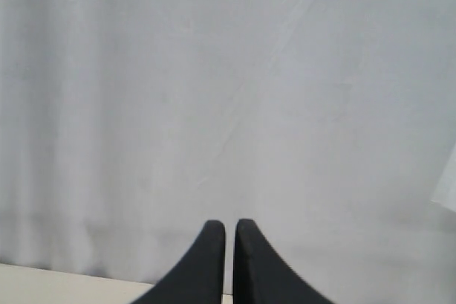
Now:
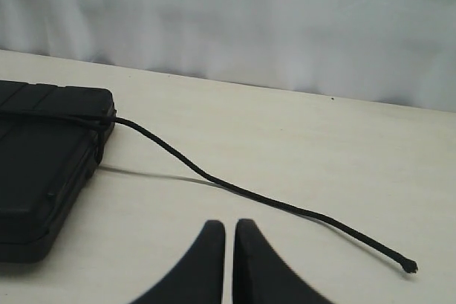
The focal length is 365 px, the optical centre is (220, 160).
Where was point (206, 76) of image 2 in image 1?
hidden
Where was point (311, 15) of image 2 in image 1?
[291, 236]
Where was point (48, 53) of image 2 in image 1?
[50, 267]
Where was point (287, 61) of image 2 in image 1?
hidden
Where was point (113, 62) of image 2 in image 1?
[109, 275]
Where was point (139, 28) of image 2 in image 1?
[137, 245]
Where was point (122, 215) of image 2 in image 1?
out of view
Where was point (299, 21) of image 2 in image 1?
[281, 241]
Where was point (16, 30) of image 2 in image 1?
[24, 247]
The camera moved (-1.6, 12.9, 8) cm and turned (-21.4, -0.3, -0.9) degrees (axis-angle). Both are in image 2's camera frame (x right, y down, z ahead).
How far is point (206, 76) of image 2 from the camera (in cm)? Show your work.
Same point in image 1: hidden, so can't triangulate
Depth by eye: about 71.6 cm
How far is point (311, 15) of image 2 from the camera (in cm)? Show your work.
Same point in image 1: (291, 236)
Lens distortion: small
With the camera's turn undone = (291, 236) rotated by (21.4, 0.3, 0.9) degrees = (292, 99)
Disparity in y = 99 - 15 = 84 px
Pixels from centre = 99 - 160 = -61 px
Depth = (focal length * move down - pixels from centre * move ahead) / disparity = (365 * 12.9 - (-61) * 8) / 84 = (4708.5 - (-488)) / 84 = 5196.5 / 84 = 61.9 cm
